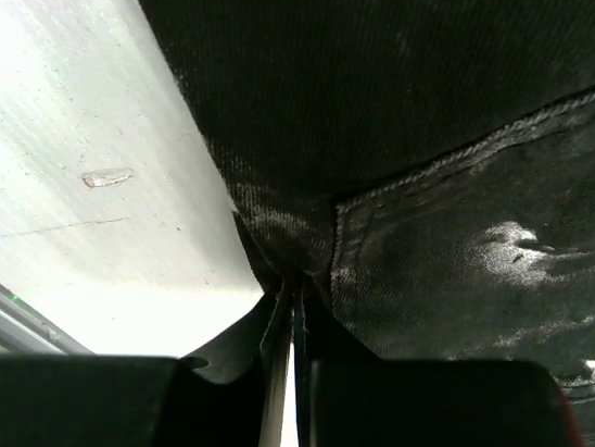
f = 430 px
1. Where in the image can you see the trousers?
(x=431, y=100)
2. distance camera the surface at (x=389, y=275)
about 13.9 cm
